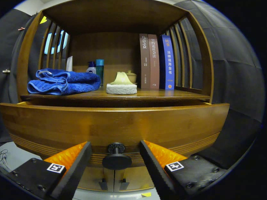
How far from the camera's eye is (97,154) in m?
0.13

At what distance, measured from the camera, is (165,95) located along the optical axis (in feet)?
0.80

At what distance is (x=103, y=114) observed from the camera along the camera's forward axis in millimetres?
129

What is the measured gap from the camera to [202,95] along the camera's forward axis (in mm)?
268

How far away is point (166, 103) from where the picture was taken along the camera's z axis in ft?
0.72

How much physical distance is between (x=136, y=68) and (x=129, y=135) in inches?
18.65

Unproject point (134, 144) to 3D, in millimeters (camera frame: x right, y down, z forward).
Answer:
(4, 77, 143)

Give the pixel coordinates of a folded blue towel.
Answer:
[63,82]

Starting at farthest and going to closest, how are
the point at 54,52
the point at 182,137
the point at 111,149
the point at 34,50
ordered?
the point at 34,50 → the point at 54,52 → the point at 182,137 → the point at 111,149

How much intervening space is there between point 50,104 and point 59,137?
4.57 inches

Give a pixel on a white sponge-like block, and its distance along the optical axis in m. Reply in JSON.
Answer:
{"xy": [121, 88], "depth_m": 0.226}

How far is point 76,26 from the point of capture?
337 millimetres

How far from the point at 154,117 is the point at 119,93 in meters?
0.11

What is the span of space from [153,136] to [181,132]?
5.4 centimetres

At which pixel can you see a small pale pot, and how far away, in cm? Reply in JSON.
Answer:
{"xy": [131, 76], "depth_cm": 44.4}

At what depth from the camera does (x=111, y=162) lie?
0.11 metres

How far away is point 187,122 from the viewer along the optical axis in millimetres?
158

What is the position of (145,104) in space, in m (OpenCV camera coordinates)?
(0.024, 0.010, 0.212)

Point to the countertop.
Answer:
(151, 93)

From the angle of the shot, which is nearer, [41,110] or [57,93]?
[41,110]

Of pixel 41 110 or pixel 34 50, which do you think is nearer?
pixel 41 110
